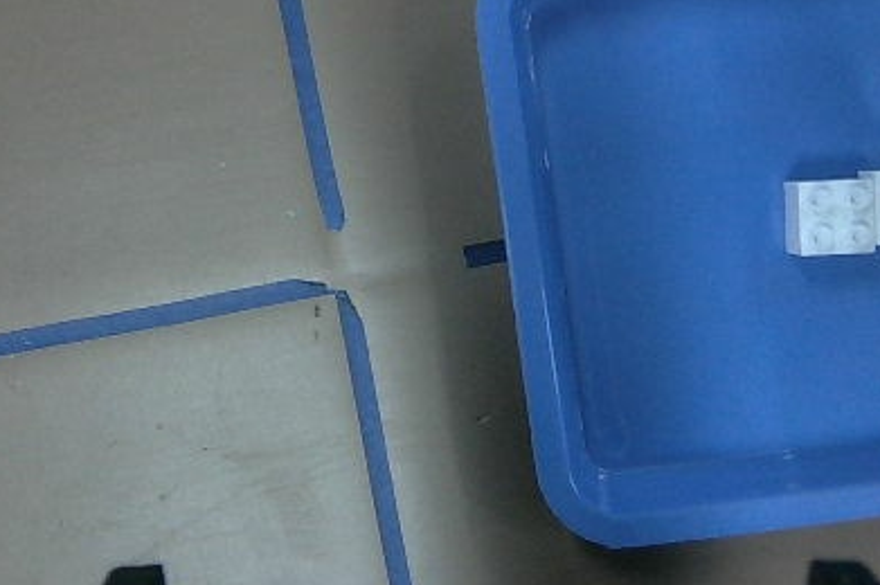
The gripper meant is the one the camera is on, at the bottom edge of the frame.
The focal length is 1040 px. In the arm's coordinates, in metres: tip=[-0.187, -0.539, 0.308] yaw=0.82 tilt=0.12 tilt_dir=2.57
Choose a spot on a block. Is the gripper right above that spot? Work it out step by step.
Block: pixel (827, 212)
Where the gripper would land: (460, 329)
Error right in the image ~ 0.157 m
Error up in the image ~ 0.050 m
Image right, in the arm's axes = (cos(yaw), sin(yaw)) = (cos(0.82), sin(0.82)) = (0.682, 0.731)
Image up, in the arm's axes = (-sin(yaw), cos(yaw)) = (-0.731, 0.682)
Move = error right * image right + error up * image up = 0.157 * (0.682, 0.731) + 0.050 * (-0.731, 0.682) = (0.071, 0.149) m
Target = tip + move = (-0.187, -0.539) + (0.071, 0.149) = (-0.116, -0.390) m
Length of the move = sqrt(0.071**2 + 0.149**2) = 0.165 m
Lined up (within 0.02 m)? 0.165 >= 0.02, so no
